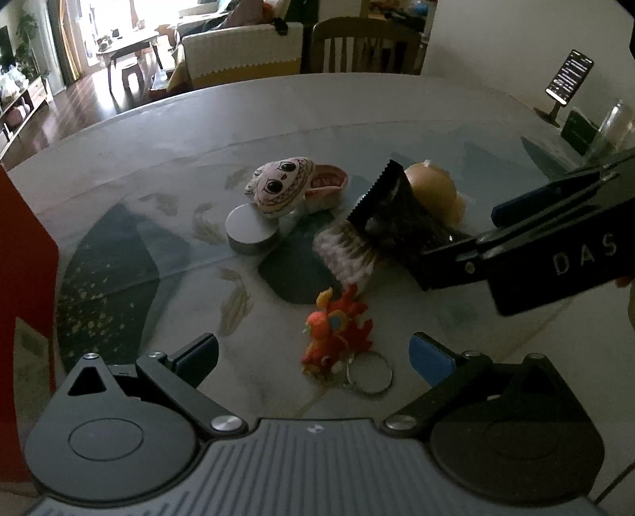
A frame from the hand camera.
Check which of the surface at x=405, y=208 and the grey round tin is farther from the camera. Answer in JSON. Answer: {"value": "grey round tin"}
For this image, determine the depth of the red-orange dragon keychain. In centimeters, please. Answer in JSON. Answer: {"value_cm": 16.5}
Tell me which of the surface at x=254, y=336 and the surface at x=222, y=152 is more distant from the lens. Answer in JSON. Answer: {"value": "surface at x=222, y=152"}
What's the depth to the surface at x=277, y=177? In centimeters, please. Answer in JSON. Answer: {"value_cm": 20.3}
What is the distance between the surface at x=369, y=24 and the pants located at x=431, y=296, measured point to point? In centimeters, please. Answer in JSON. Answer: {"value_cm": null}
